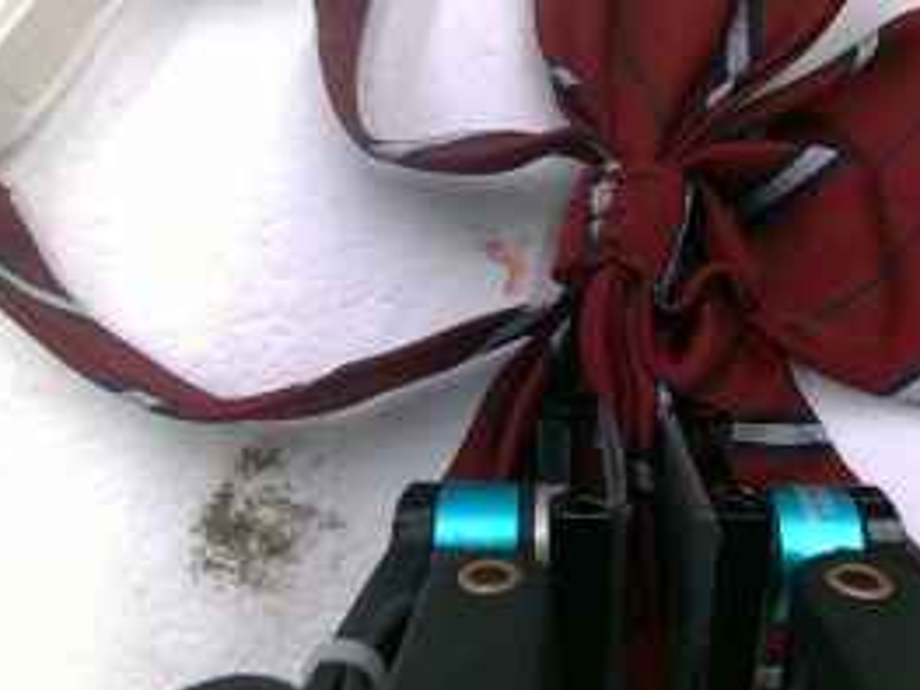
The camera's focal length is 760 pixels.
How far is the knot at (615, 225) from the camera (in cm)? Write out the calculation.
True size ≈ 1.5 cm
Edges: (567, 216), (680, 239)
Size in pixels = sqrt((680 - 567)^2 + (239 - 216)^2) = 115 px
Distance = focal length * true size / size in pixels = 760 * 1.5 / 115 = 9.9 cm
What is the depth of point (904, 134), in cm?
10.2
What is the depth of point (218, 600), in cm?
11.8
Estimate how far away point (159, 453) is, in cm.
12.0
